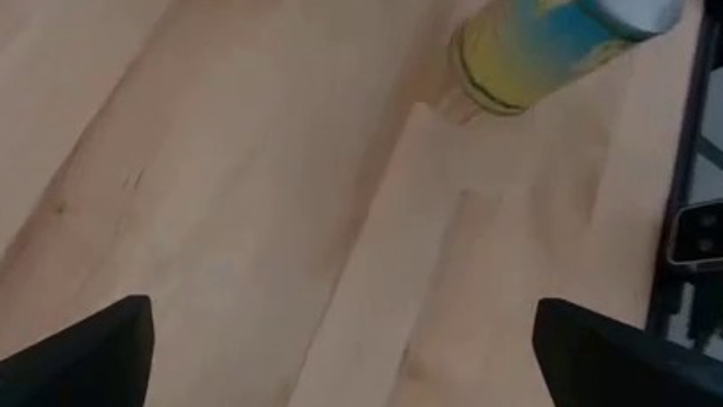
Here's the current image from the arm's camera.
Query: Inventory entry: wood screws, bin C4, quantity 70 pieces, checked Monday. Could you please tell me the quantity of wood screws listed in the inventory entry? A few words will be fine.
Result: 70 pieces
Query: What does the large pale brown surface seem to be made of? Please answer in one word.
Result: Wood
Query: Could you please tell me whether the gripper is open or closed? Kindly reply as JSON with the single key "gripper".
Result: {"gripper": "open"}
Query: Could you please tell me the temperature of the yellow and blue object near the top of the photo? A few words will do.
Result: The photo can't show that.
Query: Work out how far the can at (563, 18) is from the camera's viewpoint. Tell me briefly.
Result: It's about 28.9 centimeters away.
